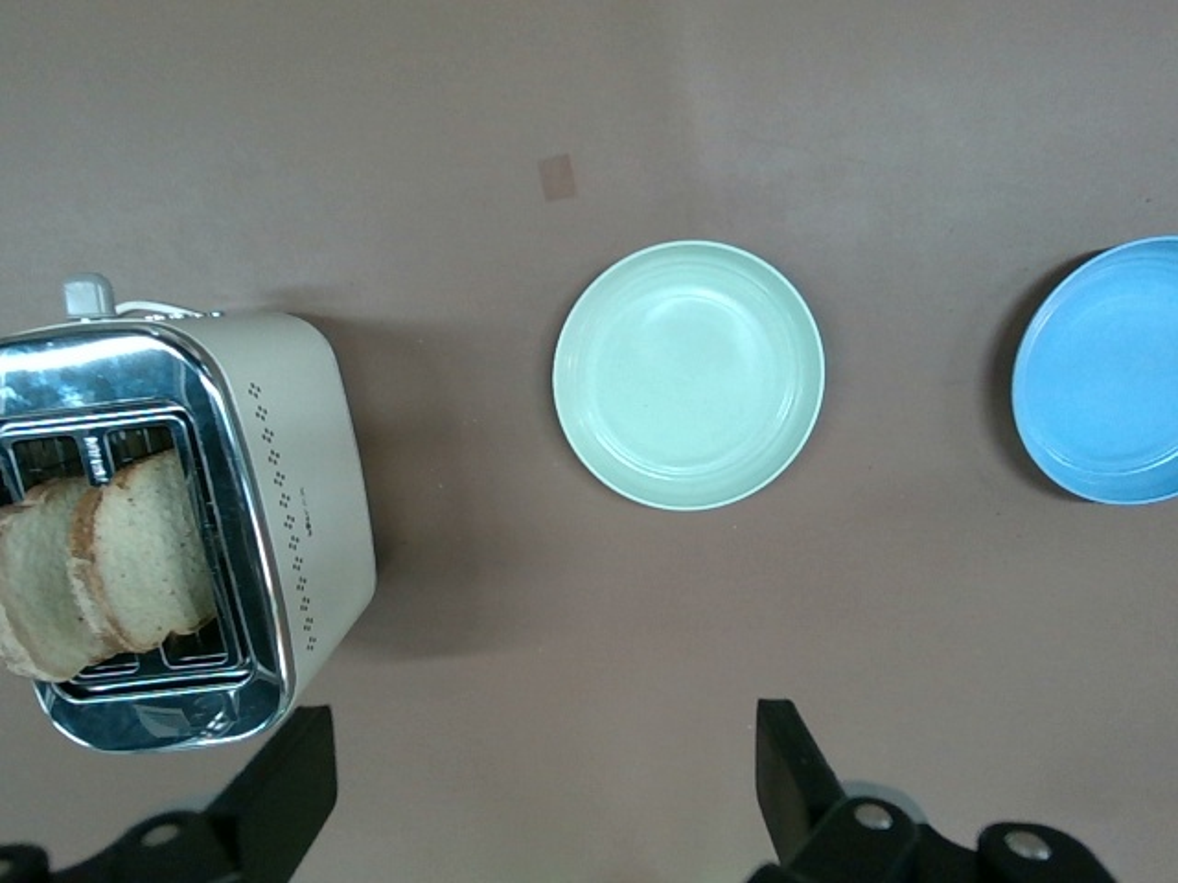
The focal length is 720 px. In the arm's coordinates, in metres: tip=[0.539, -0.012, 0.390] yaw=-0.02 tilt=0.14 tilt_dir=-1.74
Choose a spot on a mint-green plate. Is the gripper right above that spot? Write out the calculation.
Mint-green plate: pixel (689, 372)
Going straight down, the gripper lands at: (591, 415)
Offset right in the image ≈ 0.073 m
Offset up in the image ≈ 0.031 m
Image right, in the arm's axes = (cos(yaw), sin(yaw)) = (cos(-0.02), sin(-0.02)) = (1.000, -0.020)
Image up, in the arm's axes = (-sin(yaw), cos(yaw)) = (0.020, 1.000)
Move = offset right × image right + offset up × image up = 0.073 × (1.000, -0.020) + 0.031 × (0.020, 1.000) = (0.074, 0.030) m
Goal = tip + move = (0.539, -0.012) + (0.074, 0.030) = (0.613, 0.018) m
Distance to move = √(0.074² + 0.030²) = 0.080 m
Lined up (within 0.02 m)? 0.080 ≥ 0.02, so no
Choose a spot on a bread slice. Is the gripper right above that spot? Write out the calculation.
Bread slice: pixel (140, 578)
Going straight down, the gripper lands at: (591, 415)
Offset right in the image ≈ -0.234 m
Offset up in the image ≈ -0.049 m
Image right, in the arm's axes = (cos(yaw), sin(yaw)) = (cos(-0.02), sin(-0.02)) = (1.000, -0.020)
Image up, in the arm's axes = (-sin(yaw), cos(yaw)) = (0.020, 1.000)
Move = offset right × image right + offset up × image up = -0.234 × (1.000, -0.020) + (-0.049) × (0.020, 1.000) = (-0.235, -0.044) m
Goal = tip + move = (0.539, -0.012) + (-0.235, -0.044) = (0.304, -0.056) m
Distance to move = √((-0.235)² + (-0.044)²) = 0.239 m
Lined up (within 0.02 m)? 0.239 ≥ 0.02, so no
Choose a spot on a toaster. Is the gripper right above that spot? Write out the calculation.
Toaster: pixel (120, 385)
Going straight down, the gripper lands at: (591, 415)
Offset right in the image ≈ -0.240 m
Offset up in the image ≈ 0.051 m
Image right, in the arm's axes = (cos(yaw), sin(yaw)) = (cos(-0.02), sin(-0.02)) = (1.000, -0.020)
Image up, in the arm's axes = (-sin(yaw), cos(yaw)) = (0.020, 1.000)
Move = offset right × image right + offset up × image up = -0.240 × (1.000, -0.020) + 0.051 × (0.020, 1.000) = (-0.239, 0.056) m
Goal = tip + move = (0.539, -0.012) + (-0.239, 0.056) = (0.300, 0.044) m
Distance to move = √((-0.239)² + 0.056²) = 0.245 m
Lined up (within 0.02 m)? 0.245 ≥ 0.02, so no
